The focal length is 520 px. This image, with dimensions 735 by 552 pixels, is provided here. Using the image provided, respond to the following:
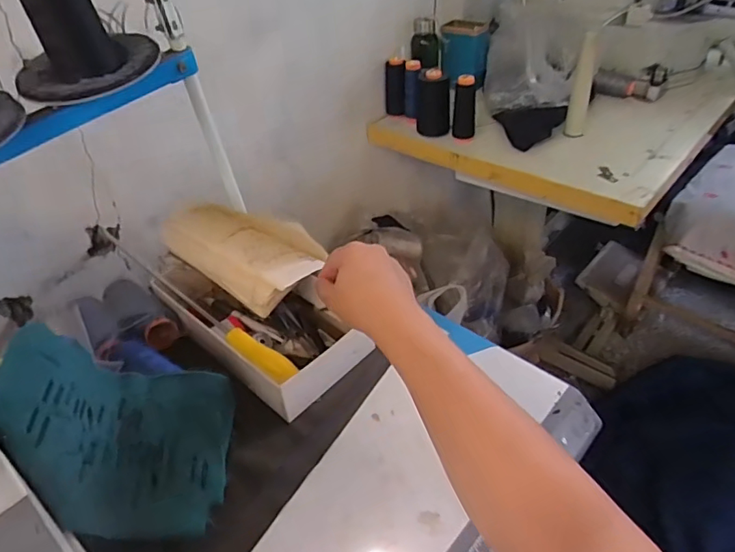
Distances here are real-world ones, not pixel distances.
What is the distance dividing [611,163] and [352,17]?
0.510 m

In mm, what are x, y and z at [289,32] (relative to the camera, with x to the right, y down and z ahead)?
(-123, -385, 825)

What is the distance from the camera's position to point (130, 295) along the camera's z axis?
615 mm

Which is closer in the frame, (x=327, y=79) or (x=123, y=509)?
(x=123, y=509)

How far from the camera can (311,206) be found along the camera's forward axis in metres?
1.001

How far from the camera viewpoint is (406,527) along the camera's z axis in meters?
0.436

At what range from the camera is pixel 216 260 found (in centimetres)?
60.4

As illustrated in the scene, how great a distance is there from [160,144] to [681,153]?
32.37 inches

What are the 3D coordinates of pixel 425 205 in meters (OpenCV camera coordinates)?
(0.152, -0.184, 1.355)

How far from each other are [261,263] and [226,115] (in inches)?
13.56

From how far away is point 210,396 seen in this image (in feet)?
1.606

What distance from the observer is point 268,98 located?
840 mm

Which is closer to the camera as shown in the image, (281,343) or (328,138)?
(281,343)

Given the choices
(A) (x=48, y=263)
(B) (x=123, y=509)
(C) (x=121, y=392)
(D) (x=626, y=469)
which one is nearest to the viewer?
(B) (x=123, y=509)

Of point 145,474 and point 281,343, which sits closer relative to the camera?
point 145,474

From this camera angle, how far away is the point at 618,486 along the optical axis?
1.247 m

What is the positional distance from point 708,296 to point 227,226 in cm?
145.6

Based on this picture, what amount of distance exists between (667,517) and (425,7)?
1.239 meters

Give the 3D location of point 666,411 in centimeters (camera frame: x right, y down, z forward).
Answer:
(85.5, 38.8, 148.7)

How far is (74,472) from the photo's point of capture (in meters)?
0.402

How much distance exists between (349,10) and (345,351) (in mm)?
648

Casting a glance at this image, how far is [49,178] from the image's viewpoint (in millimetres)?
643

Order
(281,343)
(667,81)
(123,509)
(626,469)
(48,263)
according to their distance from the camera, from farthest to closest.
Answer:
(626,469)
(667,81)
(48,263)
(281,343)
(123,509)
